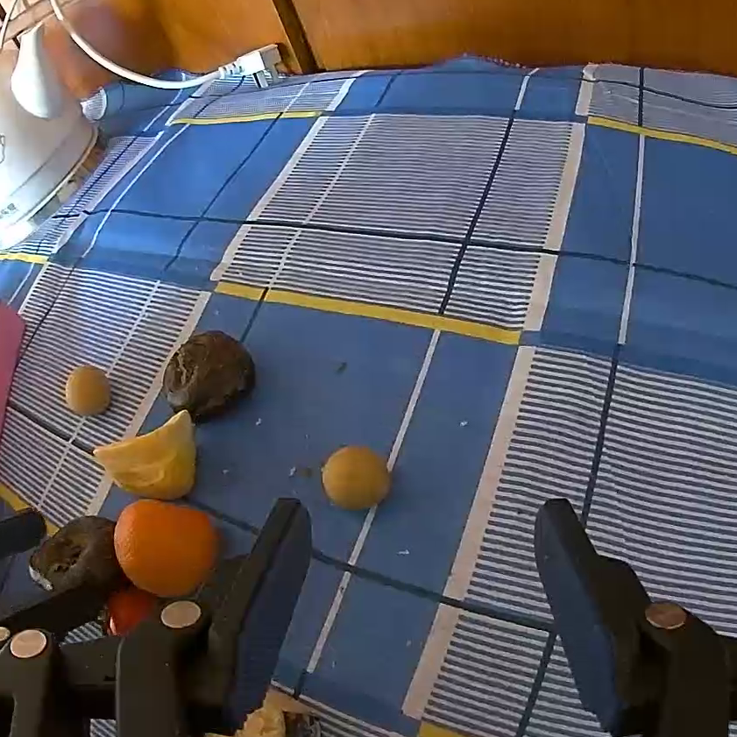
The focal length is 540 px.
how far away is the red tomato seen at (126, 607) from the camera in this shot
Approximately 171 mm.
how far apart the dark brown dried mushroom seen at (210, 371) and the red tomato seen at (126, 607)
Approximately 107 mm.
